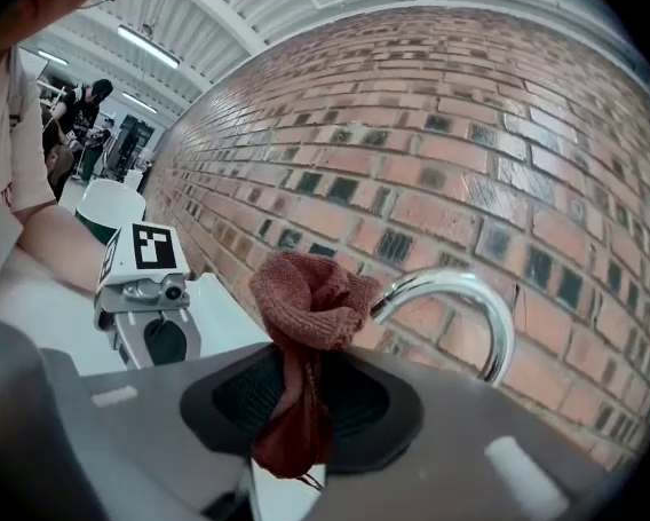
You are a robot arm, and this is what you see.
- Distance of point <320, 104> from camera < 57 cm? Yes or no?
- yes
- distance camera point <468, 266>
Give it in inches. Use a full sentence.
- The z-distance from the camera to point <468, 266> is 7.5 in.
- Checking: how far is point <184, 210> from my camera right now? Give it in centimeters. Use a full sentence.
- Relative to the camera, point <184, 210> sits at a depth of 60.6 cm.
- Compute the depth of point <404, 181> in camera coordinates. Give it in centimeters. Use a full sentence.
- Measured from the camera, point <404, 181> is 24.4 cm away.
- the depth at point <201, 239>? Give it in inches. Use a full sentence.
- The z-distance from the camera to point <201, 239> is 18.4 in.
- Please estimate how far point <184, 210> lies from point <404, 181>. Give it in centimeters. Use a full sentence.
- In the real scene, point <184, 210> and point <404, 181> are separated by 82.6 cm, point to point.
